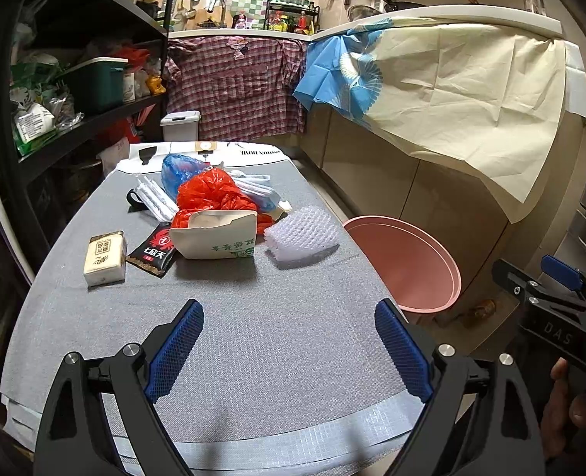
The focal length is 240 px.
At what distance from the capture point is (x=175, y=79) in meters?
0.93

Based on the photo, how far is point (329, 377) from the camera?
0.18 meters

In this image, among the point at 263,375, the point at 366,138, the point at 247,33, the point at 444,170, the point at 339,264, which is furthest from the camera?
the point at 247,33

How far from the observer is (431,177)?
508 millimetres

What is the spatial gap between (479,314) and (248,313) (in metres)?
0.73

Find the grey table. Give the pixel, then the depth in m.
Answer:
(251, 332), 0.204 m

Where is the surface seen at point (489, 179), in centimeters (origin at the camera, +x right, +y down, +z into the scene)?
(30.3, -8.9, 26.4)

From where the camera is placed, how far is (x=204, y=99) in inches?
42.50

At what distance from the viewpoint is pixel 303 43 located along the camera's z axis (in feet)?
3.31

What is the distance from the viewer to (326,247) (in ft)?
0.95

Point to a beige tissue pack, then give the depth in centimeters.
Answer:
(105,258), 21.4 centimeters

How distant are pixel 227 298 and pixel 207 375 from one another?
0.281 feet

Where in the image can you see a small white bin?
(179, 126)

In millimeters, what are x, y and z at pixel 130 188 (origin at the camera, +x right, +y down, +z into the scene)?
(-329, -101, 394)

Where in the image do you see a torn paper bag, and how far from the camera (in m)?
(216, 238), 0.235 m

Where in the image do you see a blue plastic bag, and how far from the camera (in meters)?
[178,170], 0.331 meters

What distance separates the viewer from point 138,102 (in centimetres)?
62.3

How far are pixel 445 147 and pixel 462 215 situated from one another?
15.9 cm

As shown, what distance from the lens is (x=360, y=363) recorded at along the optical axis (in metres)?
0.19

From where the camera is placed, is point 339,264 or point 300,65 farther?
point 300,65

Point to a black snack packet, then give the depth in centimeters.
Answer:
[152,253], 26.0 centimeters

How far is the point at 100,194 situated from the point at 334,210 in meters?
0.89

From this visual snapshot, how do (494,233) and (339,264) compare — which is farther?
(494,233)
